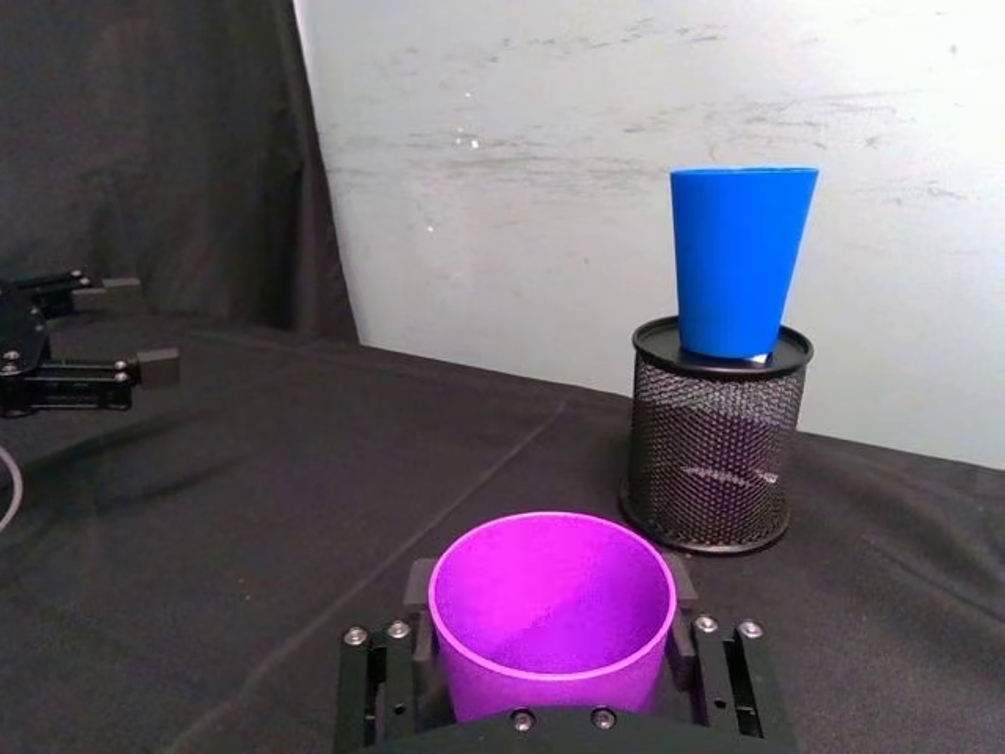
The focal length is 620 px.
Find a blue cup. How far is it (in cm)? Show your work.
Location: (738, 215)
Edges: (744, 168), (744, 358)
Apparent span = 358 - 168 = 190 px
Physical span ≈ 8.4 cm
Distance from the camera = focal length · physical span / apparent span = 620 · 8.4 / 190 = 27.4 cm
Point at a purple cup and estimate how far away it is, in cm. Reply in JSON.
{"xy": [553, 605], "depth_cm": 16.5}
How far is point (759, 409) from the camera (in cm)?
27.1
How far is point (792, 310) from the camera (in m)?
0.646
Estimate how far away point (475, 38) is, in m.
0.747
